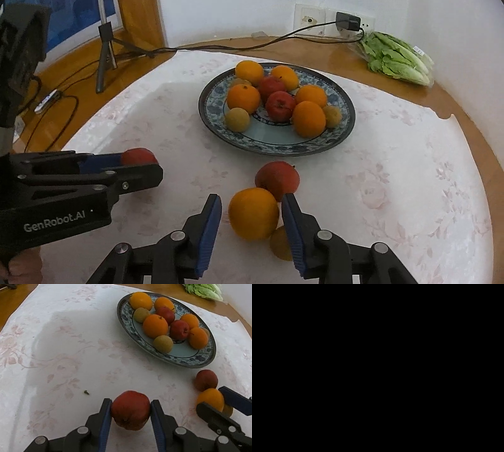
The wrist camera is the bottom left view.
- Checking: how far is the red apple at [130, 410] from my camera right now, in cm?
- 10.2 cm
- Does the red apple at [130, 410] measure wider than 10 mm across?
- yes
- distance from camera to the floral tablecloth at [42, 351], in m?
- 0.146 m
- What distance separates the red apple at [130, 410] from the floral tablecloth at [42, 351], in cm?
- 12.3 cm
